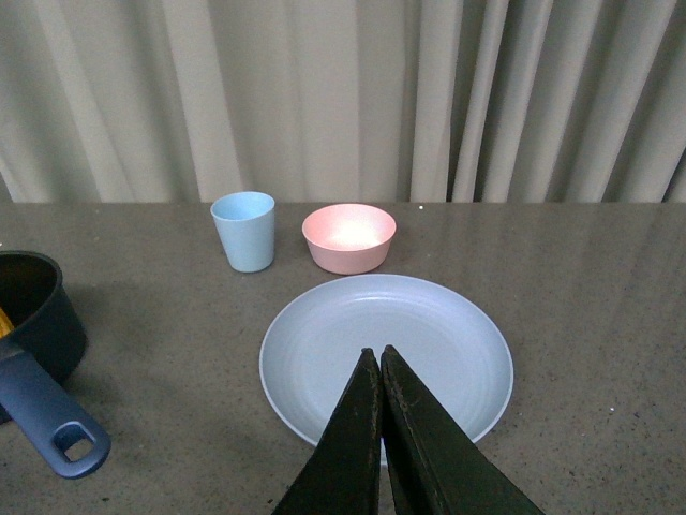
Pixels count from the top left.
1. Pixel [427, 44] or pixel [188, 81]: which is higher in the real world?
Pixel [427, 44].
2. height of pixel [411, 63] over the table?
Approximately 21 centimeters.
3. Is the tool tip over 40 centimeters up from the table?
No.
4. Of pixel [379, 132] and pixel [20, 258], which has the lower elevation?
Pixel [20, 258].
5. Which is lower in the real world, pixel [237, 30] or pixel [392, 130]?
Pixel [392, 130].
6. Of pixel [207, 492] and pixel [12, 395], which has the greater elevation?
Pixel [12, 395].
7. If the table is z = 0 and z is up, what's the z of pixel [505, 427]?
Approximately 0 centimeters.
